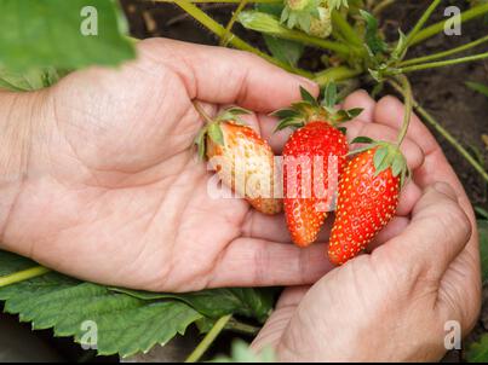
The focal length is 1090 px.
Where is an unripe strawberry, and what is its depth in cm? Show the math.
Location: (242, 161)
Edge pixels: (214, 120), (277, 213)
Span in pixels = √((277 − 214)² + (213 − 120)²) = 112 px
Actual span ≈ 3.9 cm
Distance from the camera = focal length × actual span ÷ span in pixels = 1090 × 3.9 ÷ 112 = 38.0 cm
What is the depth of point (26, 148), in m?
0.366
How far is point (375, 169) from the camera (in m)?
0.355
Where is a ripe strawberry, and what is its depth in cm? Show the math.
Location: (311, 162)
Edge pixels: (302, 245), (328, 86)
Span in pixels = √((328 − 302)² + (245 − 86)²) = 161 px
Actual span ≈ 5.5 cm
Distance from the camera = focal length × actual span ÷ span in pixels = 1090 × 5.5 ÷ 161 = 37.2 cm
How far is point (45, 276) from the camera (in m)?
0.383
